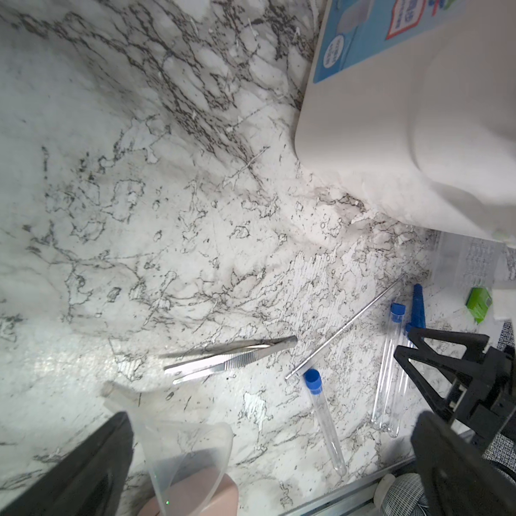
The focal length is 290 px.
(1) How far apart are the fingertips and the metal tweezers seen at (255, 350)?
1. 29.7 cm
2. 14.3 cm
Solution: 2.
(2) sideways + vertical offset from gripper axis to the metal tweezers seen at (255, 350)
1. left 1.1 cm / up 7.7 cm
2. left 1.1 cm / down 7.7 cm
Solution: 2.
